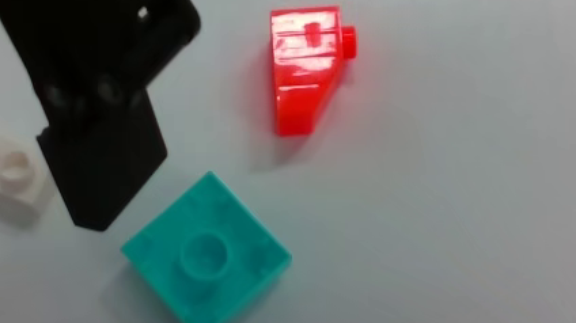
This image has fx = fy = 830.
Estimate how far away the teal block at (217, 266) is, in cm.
21.4
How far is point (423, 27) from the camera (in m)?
0.238
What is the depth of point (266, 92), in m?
0.237
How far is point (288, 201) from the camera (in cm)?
22.5
